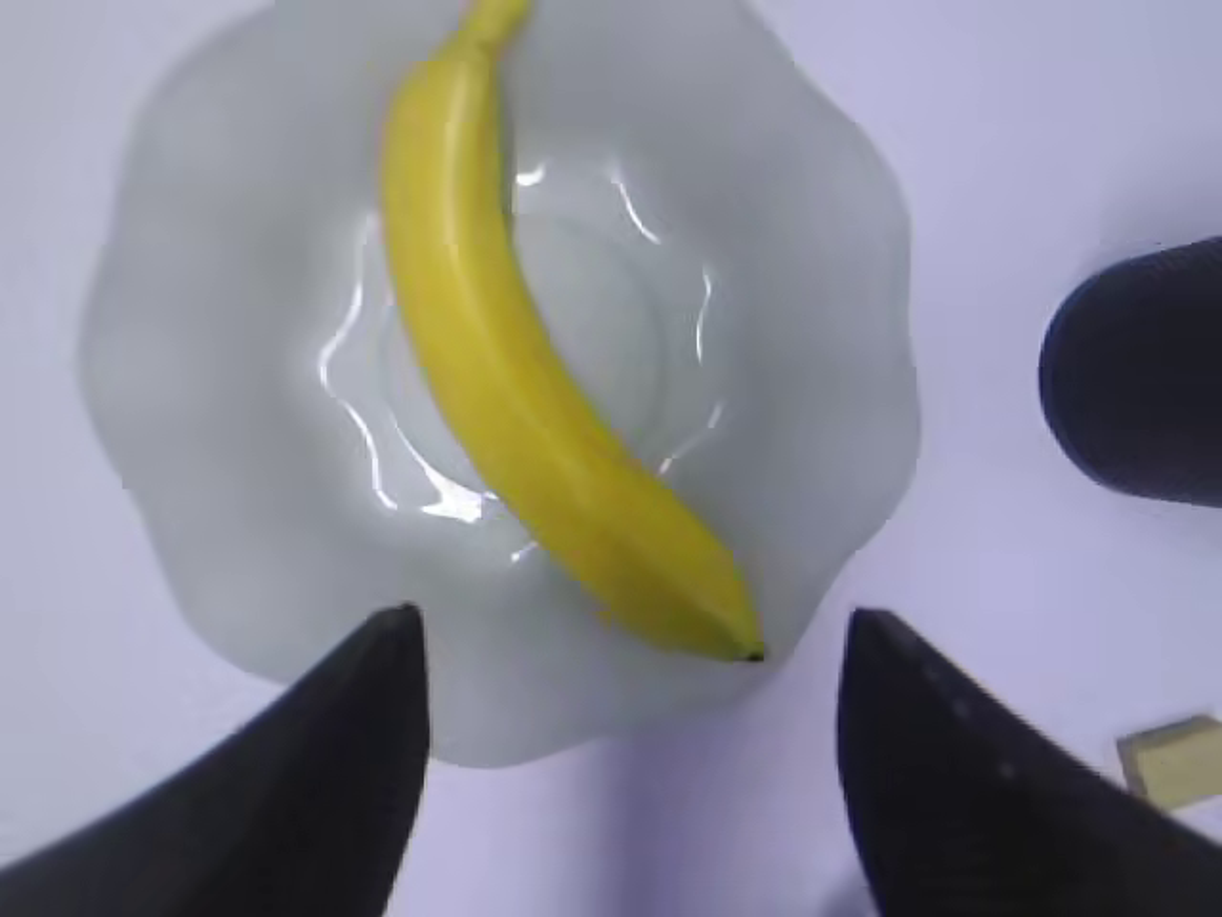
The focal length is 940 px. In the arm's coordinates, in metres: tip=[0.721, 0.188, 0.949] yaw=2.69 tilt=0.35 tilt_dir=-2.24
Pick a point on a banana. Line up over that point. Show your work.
Banana: at (659, 574)
Spot straight below the gripper: (586, 541)
Gap right in the image ≈ 0.020 m
Gap up in the image ≈ -0.008 m
Image right, in the arm's axes = (cos(yaw), sin(yaw)) = (cos(2.69), sin(2.69)) = (-0.900, 0.436)
Image up, in the arm's axes = (-sin(yaw), cos(yaw)) = (-0.436, -0.900)
Move = gap right * image right + gap up * image up = 0.020 * (-0.900, 0.436) + (-0.008) * (-0.436, -0.900) = (-0.015, 0.016) m
New position = tip + move = (0.721, 0.188) + (-0.015, 0.016) = (0.706, 0.204) m
Length of the move = sqrt((-0.015)^2 + 0.016^2) = 0.022 m
Lined up already (within 0.02 m)? 0.022 >= 0.02, so no
